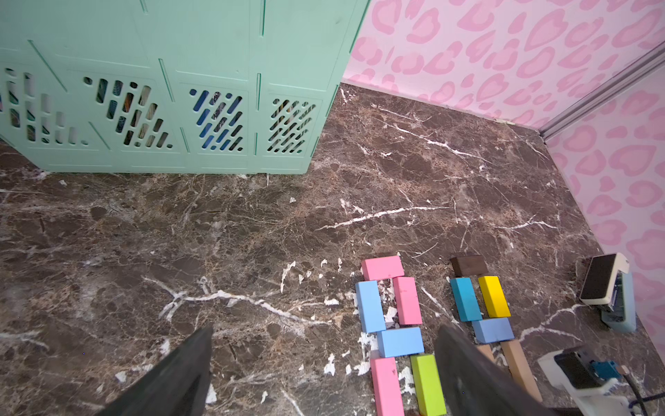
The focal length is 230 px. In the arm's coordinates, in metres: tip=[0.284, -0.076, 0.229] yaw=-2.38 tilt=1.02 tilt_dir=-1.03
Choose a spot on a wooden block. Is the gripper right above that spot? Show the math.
Wooden block: at (490, 286)
Spot straight below the gripper: (264, 344)
Gap right in the picture ≈ 0.353 m
Gap up in the picture ≈ 0.076 m
Picture right, in the arm's axes = (cos(yaw), sin(yaw)) = (cos(-2.38), sin(-2.38)) = (-0.724, -0.690)
Picture up, in the arm's axes = (-sin(yaw), cos(yaw)) = (0.690, -0.724)
Move = gap right · picture right + gap up · picture up = 0.353 · (-0.724, -0.690) + 0.076 · (0.690, -0.724) = (-0.203, -0.299) m
Target = tip + move = (0.284, -0.076) + (-0.203, -0.299) = (0.081, -0.375) m
Length of the move = √((-0.203)² + (-0.299)²) = 0.361 m
Lined up (within 0.02 m)? 0.361 ≥ 0.02, so no
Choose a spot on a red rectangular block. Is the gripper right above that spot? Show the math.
Red rectangular block: at (409, 315)
Spot straight below the gripper: (264, 344)
Gap right in the picture ≈ 0.192 m
Gap up in the picture ≈ 0.032 m
Picture right, in the arm's axes = (cos(yaw), sin(yaw)) = (cos(-2.38), sin(-2.38)) = (-0.724, -0.690)
Picture up, in the arm's axes = (-sin(yaw), cos(yaw)) = (0.690, -0.724)
Move = gap right · picture right + gap up · picture up = 0.192 · (-0.724, -0.690) + 0.032 · (0.690, -0.724) = (-0.117, -0.156) m
Target = tip + move = (0.284, -0.076) + (-0.117, -0.156) = (0.167, -0.232) m
Length of the move = √((-0.117)² + (-0.156)²) = 0.195 m
Lined up (within 0.02 m)? 0.195 ≥ 0.02, so no
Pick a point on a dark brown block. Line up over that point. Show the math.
Dark brown block: at (467, 265)
Spot straight below the gripper: (264, 344)
Gap right in the picture ≈ 0.325 m
Gap up in the picture ≈ 0.110 m
Picture right, in the arm's axes = (cos(yaw), sin(yaw)) = (cos(-2.38), sin(-2.38)) = (-0.724, -0.690)
Picture up, in the arm's axes = (-sin(yaw), cos(yaw)) = (0.690, -0.724)
Move = gap right · picture right + gap up · picture up = 0.325 · (-0.724, -0.690) + 0.110 · (0.690, -0.724) = (-0.159, -0.304) m
Target = tip + move = (0.284, -0.076) + (-0.159, -0.304) = (0.125, -0.380) m
Length of the move = √((-0.159)² + (-0.304)²) = 0.343 m
Lined up to begin with (within 0.02 m)? 0.343 ≥ 0.02, so no
